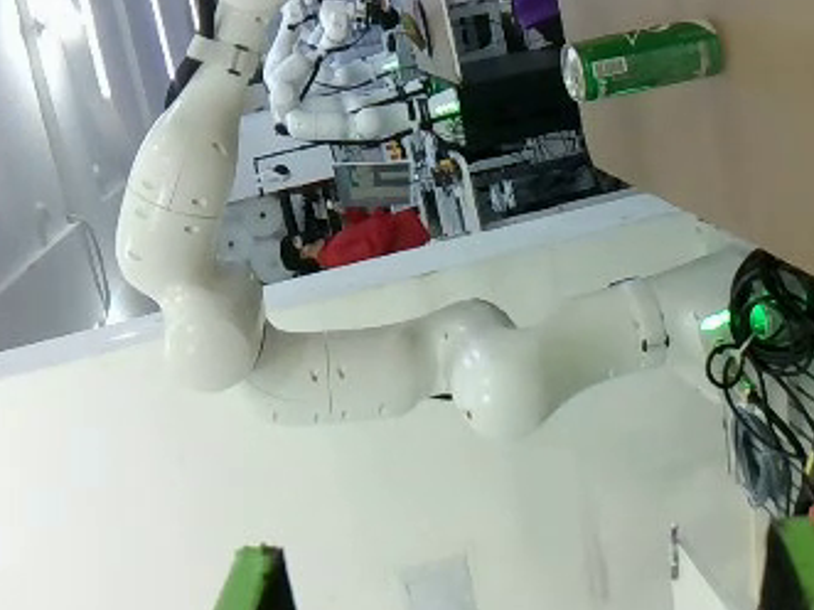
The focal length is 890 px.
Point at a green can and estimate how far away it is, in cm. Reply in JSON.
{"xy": [620, 65], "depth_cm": 71.0}
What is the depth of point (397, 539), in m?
2.180
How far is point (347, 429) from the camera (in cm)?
207.3
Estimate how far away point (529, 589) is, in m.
2.290
